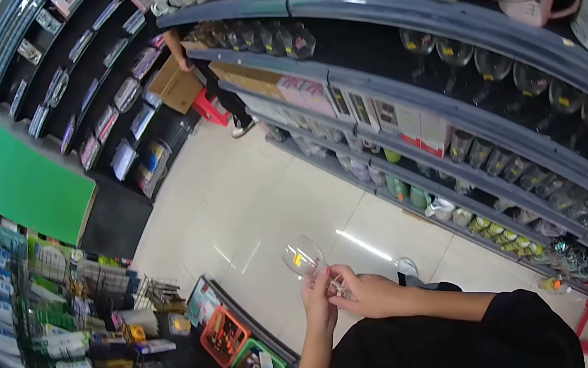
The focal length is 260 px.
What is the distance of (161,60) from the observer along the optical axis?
1.89 metres

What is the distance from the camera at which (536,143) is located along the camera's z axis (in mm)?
317

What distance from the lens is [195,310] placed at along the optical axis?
5.066 feet

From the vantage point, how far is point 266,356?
1172mm

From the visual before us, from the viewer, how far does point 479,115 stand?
390 millimetres

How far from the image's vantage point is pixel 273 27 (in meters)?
0.66

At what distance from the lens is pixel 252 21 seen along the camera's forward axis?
69.5cm

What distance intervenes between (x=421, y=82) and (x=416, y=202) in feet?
2.70

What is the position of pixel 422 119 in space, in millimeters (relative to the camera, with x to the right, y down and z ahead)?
(323, -164, 575)

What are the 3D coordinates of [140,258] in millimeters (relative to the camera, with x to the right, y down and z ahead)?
(-1630, 780, 2235)

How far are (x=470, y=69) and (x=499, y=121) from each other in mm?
128

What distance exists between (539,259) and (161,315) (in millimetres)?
1926

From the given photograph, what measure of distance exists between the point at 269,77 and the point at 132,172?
200.0cm

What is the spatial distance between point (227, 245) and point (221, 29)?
166.5 centimetres

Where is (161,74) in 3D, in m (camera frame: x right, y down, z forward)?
(-1.149, -0.864, 1.785)

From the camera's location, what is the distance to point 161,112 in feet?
7.38

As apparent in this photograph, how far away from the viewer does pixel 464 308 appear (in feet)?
1.01

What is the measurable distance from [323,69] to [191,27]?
0.92 m
